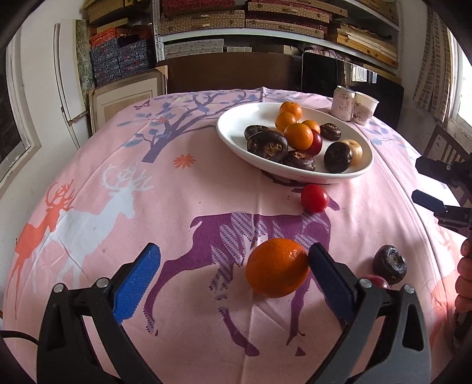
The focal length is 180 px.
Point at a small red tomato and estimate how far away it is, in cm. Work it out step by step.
Pixel: (314, 198)
Opposite edges: (315, 184), (315, 214)
Apparent size = 214 - 184 = 30 px
True size ≈ 3.0 cm
Distance = focal length × true size / apparent size = 180 × 3.0 / 30 = 18.0 cm
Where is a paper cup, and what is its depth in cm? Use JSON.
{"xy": [365, 109], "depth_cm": 34.5}
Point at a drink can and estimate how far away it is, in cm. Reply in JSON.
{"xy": [342, 103], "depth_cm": 36.4}
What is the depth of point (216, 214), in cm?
18.3
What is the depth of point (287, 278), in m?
0.100
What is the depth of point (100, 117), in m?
0.964
